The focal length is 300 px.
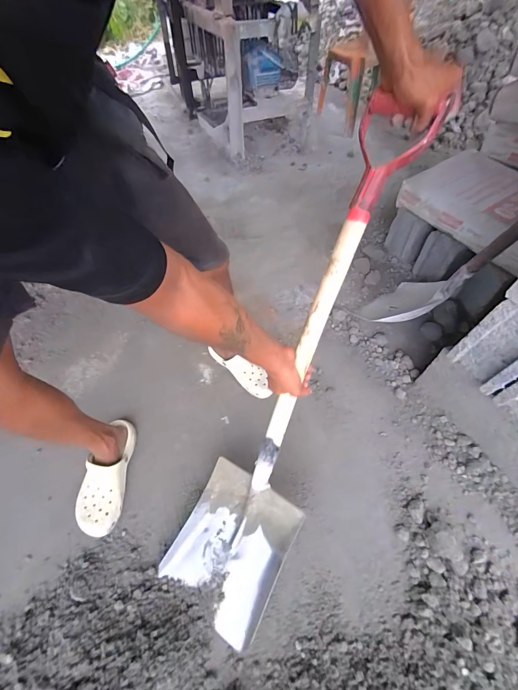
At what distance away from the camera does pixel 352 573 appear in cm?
68.3

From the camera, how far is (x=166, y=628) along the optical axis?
598mm

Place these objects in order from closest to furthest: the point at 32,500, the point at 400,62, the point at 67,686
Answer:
the point at 400,62
the point at 67,686
the point at 32,500

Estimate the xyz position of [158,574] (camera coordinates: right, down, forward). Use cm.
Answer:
(-22.6, 51.5, 67.9)

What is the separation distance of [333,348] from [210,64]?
210.6 cm

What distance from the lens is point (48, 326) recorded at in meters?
1.075

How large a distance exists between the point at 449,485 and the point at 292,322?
0.651m

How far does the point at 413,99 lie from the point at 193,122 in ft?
7.528

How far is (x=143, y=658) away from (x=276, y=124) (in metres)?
2.537

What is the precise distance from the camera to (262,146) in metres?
1.968

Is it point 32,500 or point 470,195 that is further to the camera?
point 470,195

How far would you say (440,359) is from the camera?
31.29 inches

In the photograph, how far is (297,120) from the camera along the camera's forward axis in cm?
196.8

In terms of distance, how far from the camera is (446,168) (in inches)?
43.98

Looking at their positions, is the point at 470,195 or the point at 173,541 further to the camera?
the point at 470,195

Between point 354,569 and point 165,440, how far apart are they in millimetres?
571

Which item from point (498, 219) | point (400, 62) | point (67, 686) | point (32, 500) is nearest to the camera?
point (400, 62)

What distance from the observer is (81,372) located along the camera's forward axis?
977mm

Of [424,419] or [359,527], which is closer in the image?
[359,527]

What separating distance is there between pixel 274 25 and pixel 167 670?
235.5cm

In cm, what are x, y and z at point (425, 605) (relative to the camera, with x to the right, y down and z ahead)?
(34.6, 54.2, 62.9)

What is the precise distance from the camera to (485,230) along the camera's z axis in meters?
0.926

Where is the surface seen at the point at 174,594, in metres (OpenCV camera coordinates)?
(-0.183, 0.538, 0.652)
